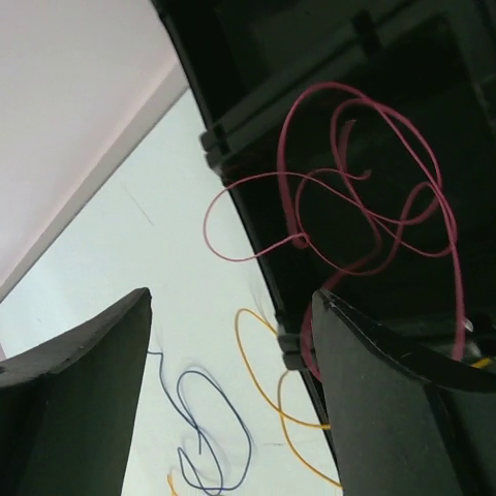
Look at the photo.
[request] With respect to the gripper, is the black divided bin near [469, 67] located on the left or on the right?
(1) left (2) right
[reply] (2) right
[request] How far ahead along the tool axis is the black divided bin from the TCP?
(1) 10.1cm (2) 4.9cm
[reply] (2) 4.9cm
